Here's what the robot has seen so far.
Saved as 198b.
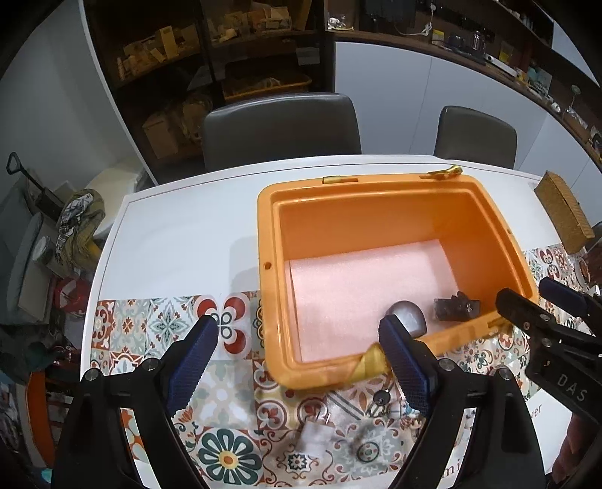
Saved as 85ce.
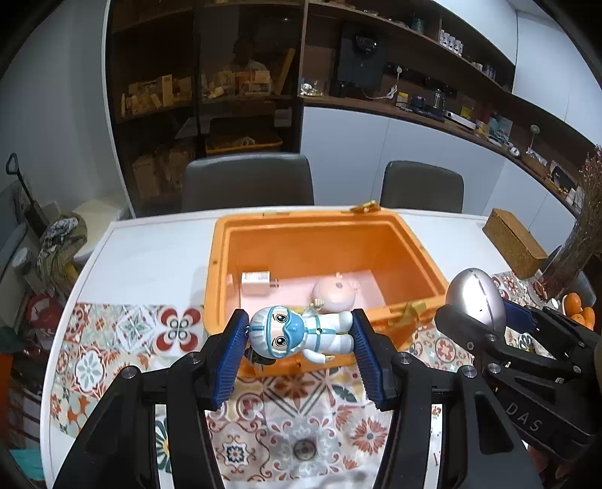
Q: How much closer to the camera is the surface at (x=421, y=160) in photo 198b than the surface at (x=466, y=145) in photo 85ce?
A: 507 mm
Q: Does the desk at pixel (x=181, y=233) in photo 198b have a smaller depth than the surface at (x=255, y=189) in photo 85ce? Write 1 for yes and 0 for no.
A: 1
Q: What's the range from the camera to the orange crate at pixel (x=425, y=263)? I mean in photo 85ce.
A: 292 mm
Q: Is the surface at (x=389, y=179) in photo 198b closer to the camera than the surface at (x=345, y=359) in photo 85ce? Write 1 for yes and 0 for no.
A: 1
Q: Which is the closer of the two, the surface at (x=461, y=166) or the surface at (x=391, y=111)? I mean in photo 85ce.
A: the surface at (x=391, y=111)
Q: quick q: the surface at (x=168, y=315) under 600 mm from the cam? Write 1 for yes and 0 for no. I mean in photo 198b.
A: 1
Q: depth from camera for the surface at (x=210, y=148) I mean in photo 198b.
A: 481 mm
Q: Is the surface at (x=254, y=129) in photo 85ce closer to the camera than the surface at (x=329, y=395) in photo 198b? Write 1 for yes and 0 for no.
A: 0
